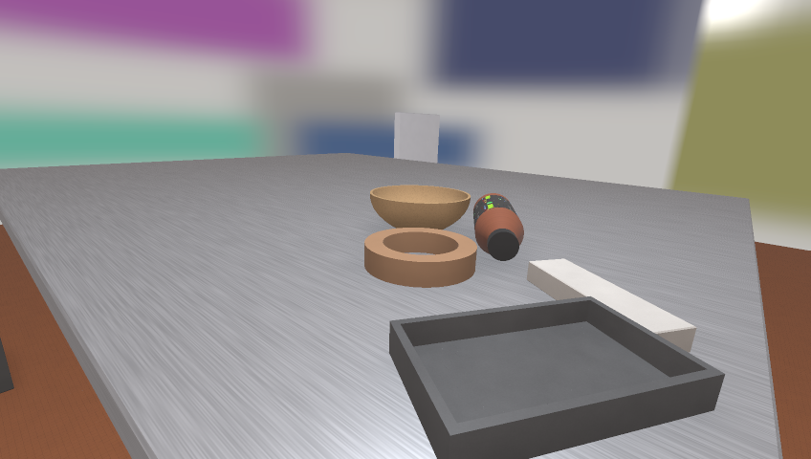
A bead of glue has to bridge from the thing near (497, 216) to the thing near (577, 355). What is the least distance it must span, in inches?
3.9
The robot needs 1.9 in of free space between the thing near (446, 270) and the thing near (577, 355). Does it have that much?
yep
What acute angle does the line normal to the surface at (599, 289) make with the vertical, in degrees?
0
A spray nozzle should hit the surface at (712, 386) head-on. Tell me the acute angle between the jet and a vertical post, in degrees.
90
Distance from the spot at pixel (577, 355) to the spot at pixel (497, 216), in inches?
7.5
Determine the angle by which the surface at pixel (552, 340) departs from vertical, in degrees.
90
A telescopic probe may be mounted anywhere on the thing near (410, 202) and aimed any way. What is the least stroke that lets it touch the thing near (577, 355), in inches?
8.0
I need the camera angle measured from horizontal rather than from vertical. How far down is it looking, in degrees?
16
